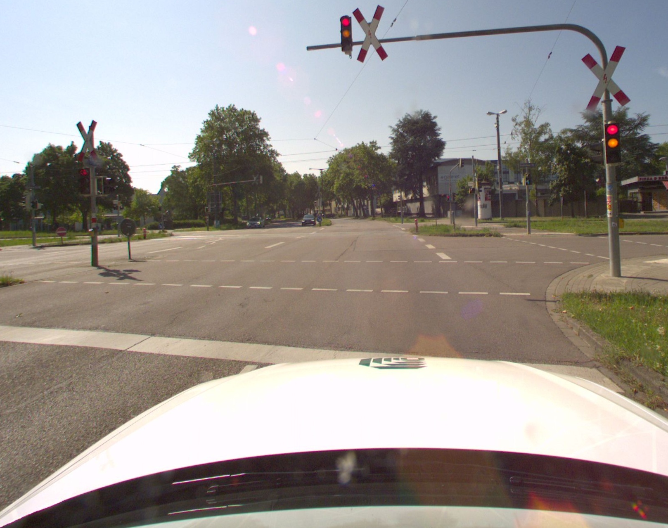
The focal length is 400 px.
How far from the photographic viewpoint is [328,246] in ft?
56.4

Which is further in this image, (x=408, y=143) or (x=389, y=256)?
(x=408, y=143)

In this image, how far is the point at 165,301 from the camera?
753 cm

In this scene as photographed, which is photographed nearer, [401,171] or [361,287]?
[361,287]

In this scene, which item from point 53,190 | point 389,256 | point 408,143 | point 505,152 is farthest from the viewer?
point 408,143

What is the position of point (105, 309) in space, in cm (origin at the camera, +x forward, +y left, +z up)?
(704, 356, -67)

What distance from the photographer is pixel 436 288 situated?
7.48m

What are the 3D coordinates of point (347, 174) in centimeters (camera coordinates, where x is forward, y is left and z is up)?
(7138, -263, 1589)

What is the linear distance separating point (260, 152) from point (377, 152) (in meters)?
18.3

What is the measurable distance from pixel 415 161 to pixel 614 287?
60.1 meters

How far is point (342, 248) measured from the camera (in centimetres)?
1598

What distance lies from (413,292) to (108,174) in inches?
2436

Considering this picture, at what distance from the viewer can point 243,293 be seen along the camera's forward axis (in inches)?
312

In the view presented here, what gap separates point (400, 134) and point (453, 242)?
52301mm

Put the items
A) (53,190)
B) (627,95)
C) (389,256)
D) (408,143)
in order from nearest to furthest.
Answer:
(627,95) → (389,256) → (53,190) → (408,143)

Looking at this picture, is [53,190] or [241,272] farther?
[53,190]

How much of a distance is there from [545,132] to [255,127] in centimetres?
4125

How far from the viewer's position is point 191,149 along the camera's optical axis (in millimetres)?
60906

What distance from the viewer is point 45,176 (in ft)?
184

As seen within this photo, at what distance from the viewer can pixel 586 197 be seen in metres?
34.4

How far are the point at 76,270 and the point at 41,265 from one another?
12.8 ft

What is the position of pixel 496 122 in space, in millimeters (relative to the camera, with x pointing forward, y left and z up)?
(36433, -16029, 13669)

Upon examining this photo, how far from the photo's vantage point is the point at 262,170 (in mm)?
62745
